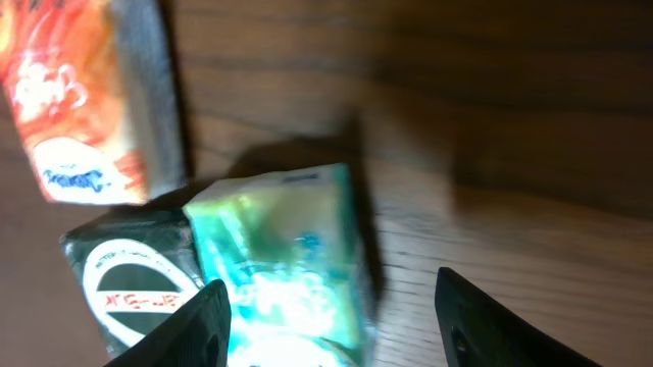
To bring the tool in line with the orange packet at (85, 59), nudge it left.
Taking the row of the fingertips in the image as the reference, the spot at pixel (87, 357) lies below it.
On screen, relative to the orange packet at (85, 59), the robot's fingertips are lower.
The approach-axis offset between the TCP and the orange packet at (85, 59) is 0.034 m.
